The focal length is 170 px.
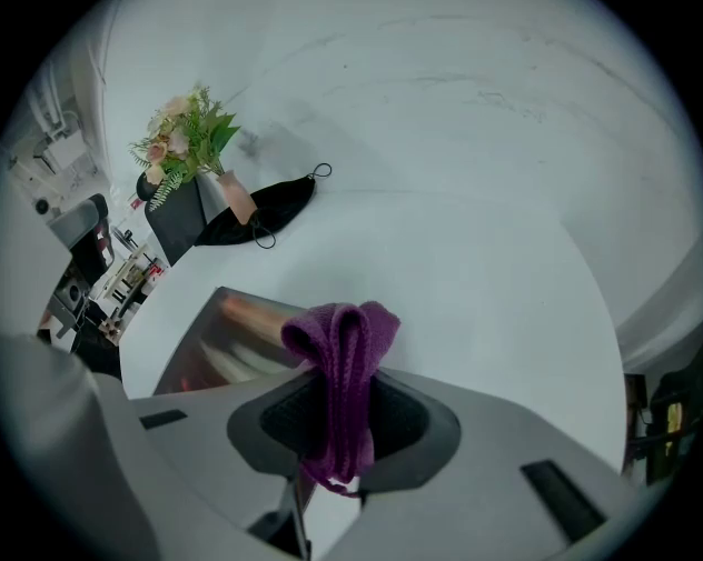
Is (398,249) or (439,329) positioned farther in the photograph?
(398,249)

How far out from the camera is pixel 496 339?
117 millimetres

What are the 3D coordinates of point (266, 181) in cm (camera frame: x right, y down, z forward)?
(-24.6, -28.7, 41.5)

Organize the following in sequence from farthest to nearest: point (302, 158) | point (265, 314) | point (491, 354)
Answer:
point (302, 158), point (265, 314), point (491, 354)

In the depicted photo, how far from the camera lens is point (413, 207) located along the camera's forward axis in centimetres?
27.3

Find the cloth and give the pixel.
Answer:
(338, 329)

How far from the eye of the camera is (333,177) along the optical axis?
35.2 centimetres

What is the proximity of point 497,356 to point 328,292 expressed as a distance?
0.17m

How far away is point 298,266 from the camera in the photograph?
0.22m

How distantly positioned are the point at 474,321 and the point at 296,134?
45.8cm

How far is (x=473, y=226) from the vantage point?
21.8cm

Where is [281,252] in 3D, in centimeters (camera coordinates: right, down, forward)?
(-11.0, -4.4, 25.2)

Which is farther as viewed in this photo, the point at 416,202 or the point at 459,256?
the point at 416,202

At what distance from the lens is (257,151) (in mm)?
346

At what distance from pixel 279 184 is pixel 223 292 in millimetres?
327

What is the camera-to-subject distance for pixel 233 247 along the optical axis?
0.31 metres

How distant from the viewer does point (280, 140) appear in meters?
0.31

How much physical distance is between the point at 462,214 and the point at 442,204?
4.4 cm
